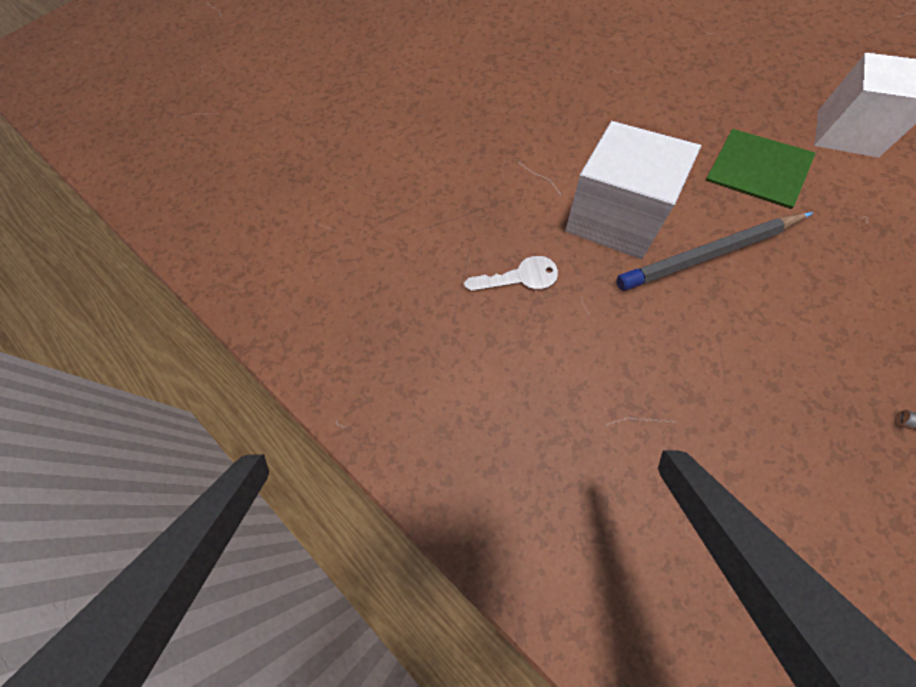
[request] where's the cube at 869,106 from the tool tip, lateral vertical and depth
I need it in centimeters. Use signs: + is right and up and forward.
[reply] [22, 10, 16]
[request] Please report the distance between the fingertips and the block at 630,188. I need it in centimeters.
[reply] 15
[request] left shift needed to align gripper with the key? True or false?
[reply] False.
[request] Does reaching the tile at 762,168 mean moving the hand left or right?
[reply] right
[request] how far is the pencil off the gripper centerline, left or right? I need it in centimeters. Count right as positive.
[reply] 13
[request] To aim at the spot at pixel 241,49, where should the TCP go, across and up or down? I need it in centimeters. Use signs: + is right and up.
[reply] [-19, 17]
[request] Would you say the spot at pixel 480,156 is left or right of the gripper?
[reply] right
